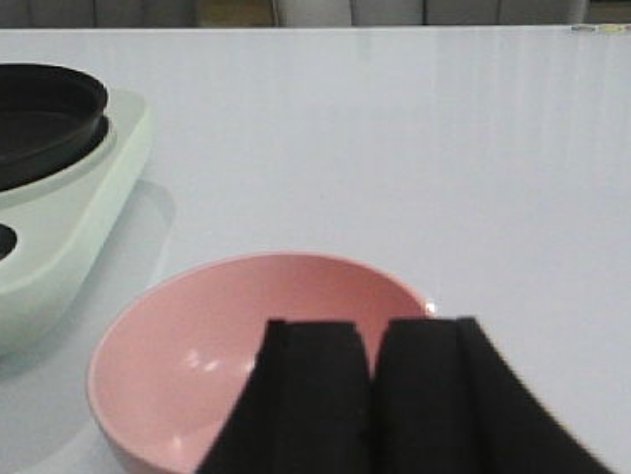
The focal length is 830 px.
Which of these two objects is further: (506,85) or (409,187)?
(506,85)

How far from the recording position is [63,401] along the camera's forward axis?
1.311 ft

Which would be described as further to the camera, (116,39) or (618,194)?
(116,39)

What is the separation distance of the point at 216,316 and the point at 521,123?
0.371m

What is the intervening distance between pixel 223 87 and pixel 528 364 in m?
0.435

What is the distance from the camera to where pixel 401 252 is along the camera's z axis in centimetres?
49.6

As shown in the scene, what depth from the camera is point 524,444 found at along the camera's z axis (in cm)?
8.4

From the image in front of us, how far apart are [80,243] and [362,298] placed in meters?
0.142

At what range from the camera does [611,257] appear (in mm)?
482

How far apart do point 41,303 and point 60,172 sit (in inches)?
4.20

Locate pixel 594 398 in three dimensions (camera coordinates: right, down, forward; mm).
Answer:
(126, 72, 383)

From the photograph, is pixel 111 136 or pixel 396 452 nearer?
pixel 396 452

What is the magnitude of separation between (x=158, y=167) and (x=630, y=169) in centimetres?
33.6

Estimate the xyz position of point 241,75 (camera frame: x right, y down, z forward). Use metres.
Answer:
(-0.069, -0.151, 0.776)

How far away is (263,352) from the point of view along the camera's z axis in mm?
106

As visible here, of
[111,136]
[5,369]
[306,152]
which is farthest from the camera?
[306,152]

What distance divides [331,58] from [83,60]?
9.60 inches

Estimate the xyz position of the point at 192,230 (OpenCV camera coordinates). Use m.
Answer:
(-0.077, -0.005, 0.531)

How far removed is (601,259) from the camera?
0.480 meters

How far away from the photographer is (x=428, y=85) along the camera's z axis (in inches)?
28.89

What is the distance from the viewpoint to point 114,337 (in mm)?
340

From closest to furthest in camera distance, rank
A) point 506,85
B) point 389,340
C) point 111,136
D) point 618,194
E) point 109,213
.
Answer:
point 389,340 → point 109,213 → point 111,136 → point 618,194 → point 506,85

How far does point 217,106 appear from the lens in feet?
2.333
